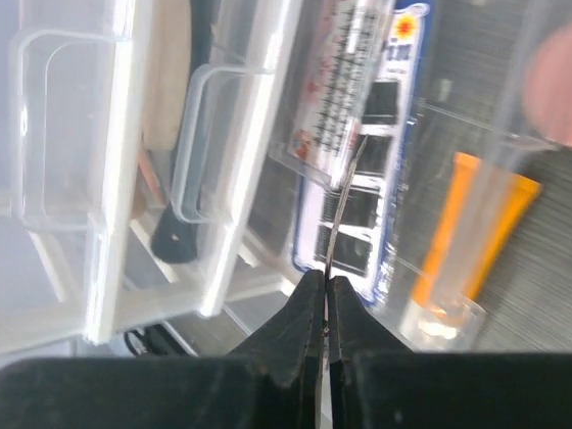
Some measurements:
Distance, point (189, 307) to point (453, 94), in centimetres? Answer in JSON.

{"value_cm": 19.5}

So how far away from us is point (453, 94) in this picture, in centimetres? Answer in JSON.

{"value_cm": 23.9}

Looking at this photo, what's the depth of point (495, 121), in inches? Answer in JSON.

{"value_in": 8.8}

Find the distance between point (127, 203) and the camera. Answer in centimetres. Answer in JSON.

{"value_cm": 21.3}

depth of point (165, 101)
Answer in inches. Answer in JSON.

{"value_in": 9.1}

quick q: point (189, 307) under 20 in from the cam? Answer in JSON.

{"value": true}

